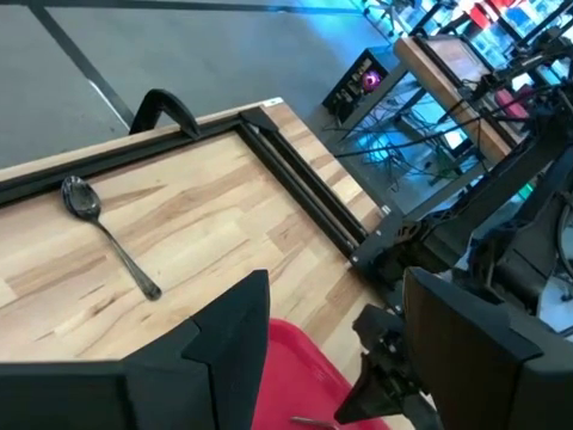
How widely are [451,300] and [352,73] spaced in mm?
2737

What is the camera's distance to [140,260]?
0.463 meters

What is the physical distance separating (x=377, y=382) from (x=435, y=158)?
2.831 meters

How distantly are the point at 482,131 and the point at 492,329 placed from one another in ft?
5.905

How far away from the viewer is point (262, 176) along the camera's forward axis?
0.671 meters

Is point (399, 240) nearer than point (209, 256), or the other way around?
point (209, 256)

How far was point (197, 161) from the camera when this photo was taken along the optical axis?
605 millimetres

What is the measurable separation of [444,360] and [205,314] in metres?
0.051

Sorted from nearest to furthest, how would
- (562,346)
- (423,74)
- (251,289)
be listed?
(562,346), (251,289), (423,74)

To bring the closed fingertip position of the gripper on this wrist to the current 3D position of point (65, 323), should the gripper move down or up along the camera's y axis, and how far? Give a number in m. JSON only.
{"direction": "down", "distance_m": 0.086}

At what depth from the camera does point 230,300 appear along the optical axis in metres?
0.083

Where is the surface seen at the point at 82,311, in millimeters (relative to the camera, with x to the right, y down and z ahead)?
(-208, 98, 400)

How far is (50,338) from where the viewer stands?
0.372 meters

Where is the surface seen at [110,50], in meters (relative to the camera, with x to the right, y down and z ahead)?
(-0.856, -0.800, 1.913)

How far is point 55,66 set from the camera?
1.675m

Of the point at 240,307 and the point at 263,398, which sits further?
the point at 263,398

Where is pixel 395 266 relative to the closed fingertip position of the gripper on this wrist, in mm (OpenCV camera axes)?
(167, 66, 525)

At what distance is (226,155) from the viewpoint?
64.8cm

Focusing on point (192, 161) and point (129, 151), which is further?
point (192, 161)

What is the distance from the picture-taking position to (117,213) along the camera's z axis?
0.483 metres

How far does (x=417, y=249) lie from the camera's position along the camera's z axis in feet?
1.908

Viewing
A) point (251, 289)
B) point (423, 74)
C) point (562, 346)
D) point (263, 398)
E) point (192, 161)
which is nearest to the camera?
point (562, 346)

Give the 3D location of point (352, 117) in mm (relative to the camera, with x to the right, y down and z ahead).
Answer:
(352, -514, 2038)

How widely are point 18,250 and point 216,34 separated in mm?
2467

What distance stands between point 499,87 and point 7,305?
1942 millimetres

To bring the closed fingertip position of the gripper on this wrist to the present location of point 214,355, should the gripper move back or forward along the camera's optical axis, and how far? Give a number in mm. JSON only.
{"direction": "back", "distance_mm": 48}

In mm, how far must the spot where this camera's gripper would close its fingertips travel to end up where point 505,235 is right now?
373
